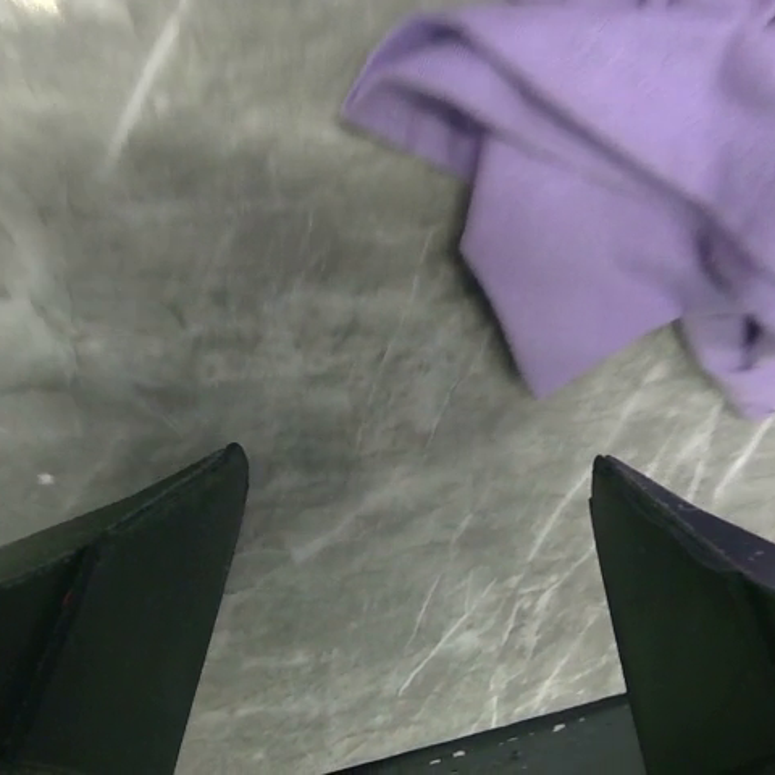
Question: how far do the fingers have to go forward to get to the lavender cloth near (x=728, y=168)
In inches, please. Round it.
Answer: About 2 in.

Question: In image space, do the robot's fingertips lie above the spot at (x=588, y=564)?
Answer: Yes.

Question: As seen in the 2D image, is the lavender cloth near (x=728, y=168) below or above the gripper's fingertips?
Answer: In the 2D image, the lavender cloth near (x=728, y=168) is above the gripper's fingertips.

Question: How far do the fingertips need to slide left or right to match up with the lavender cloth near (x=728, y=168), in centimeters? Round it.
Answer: Best guess: 7 cm right.

